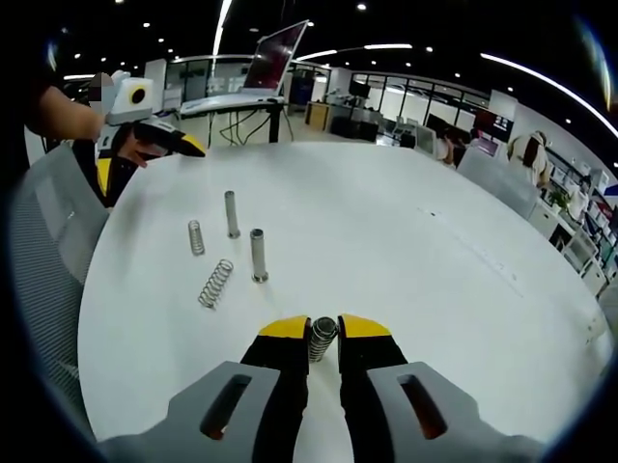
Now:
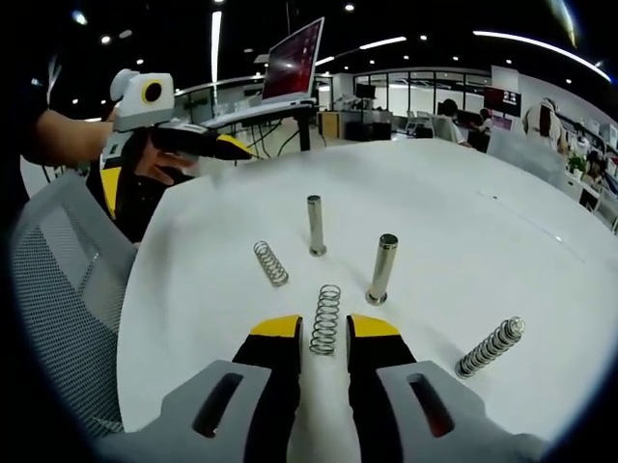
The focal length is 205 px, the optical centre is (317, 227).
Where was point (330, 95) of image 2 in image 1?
[325, 87]
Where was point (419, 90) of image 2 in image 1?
[415, 98]
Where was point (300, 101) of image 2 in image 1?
[267, 99]
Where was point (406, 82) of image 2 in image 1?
[403, 88]
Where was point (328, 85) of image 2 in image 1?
[326, 77]
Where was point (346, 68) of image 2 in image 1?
[346, 63]
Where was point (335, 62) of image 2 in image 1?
[337, 56]
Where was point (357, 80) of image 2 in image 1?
[355, 77]
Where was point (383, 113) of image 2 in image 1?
[374, 114]
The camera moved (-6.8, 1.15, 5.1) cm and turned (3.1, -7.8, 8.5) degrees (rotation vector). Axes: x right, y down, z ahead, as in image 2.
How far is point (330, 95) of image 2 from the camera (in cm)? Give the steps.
Same point in image 1: (325, 87)
Lens distortion: too large to triangulate
Depth by eye ≈ 499.8 cm
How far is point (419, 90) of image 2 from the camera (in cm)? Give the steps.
Same point in image 1: (415, 98)
Lens distortion: too large to triangulate
Depth by eye ≈ 423.1 cm
